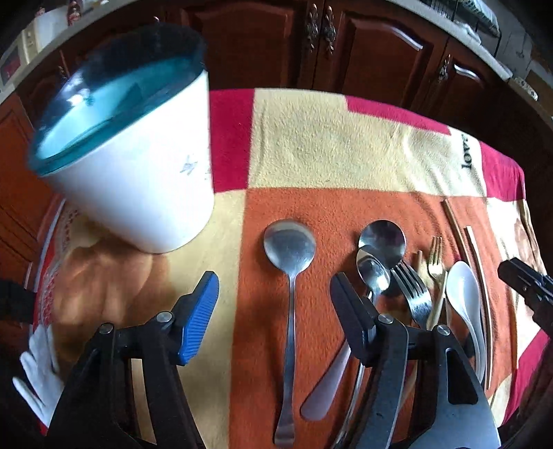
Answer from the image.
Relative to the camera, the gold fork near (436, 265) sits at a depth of 15.6 cm.
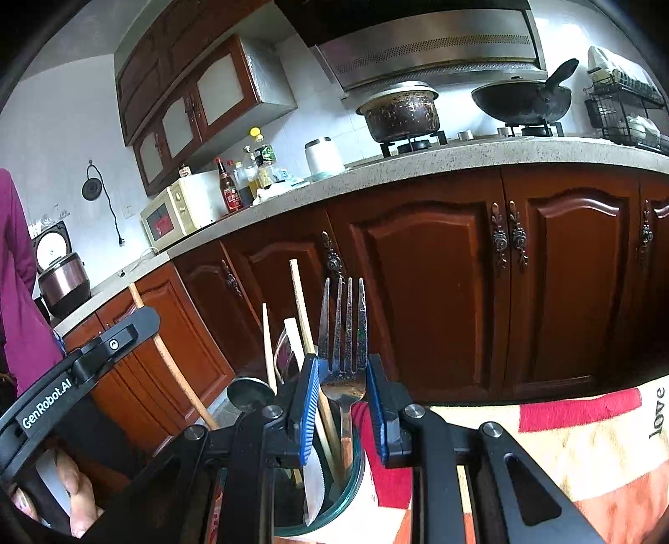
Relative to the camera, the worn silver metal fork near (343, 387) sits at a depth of 11.7 cm.
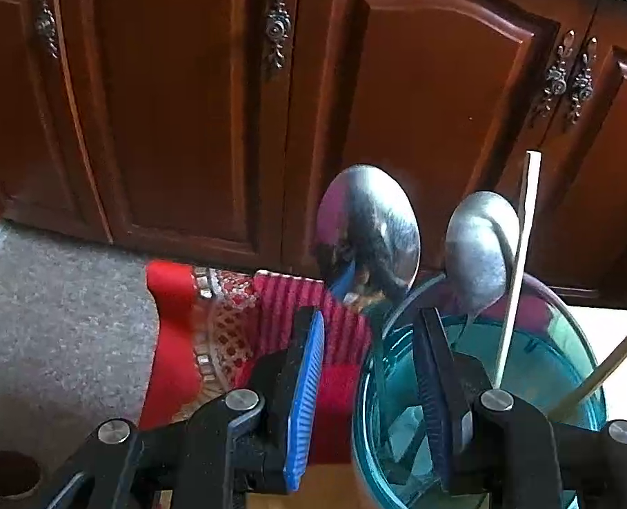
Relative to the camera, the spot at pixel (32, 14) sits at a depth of 51.4 cm.
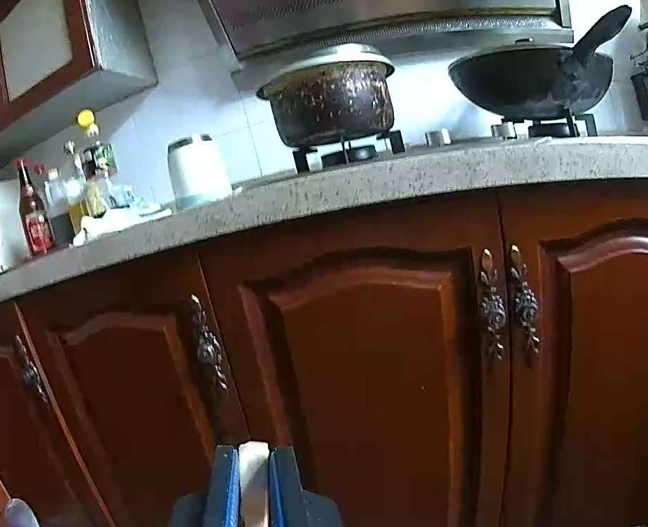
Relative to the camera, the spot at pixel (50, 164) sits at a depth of 120.9 cm.
